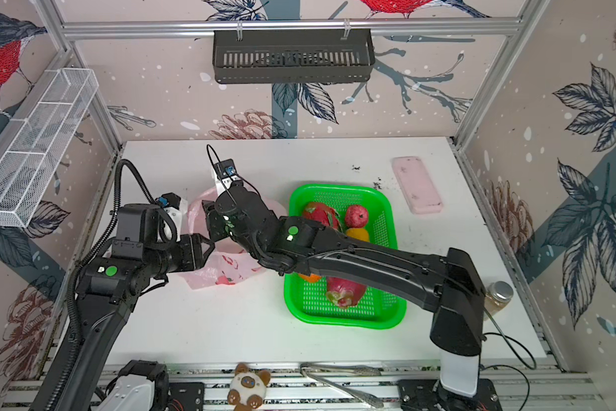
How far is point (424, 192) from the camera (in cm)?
109.0
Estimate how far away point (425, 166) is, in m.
1.177
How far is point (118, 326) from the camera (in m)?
0.493
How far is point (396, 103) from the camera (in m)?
1.193
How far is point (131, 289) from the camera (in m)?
0.512
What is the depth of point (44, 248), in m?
0.898
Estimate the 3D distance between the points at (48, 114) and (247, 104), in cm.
56.9
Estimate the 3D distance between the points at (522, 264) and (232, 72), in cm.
93.5
